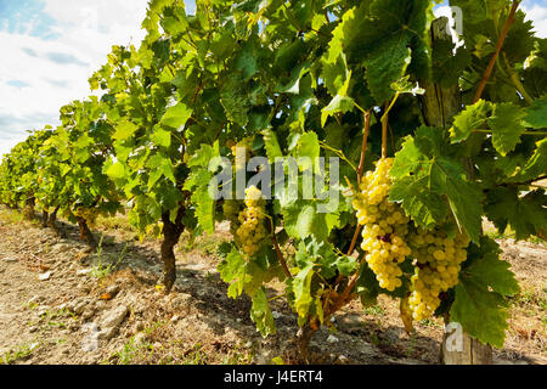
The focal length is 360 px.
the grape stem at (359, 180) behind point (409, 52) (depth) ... 113 mm
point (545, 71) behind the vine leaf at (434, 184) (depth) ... 167 mm
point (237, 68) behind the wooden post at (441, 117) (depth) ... 191 mm
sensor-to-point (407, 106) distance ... 670 mm
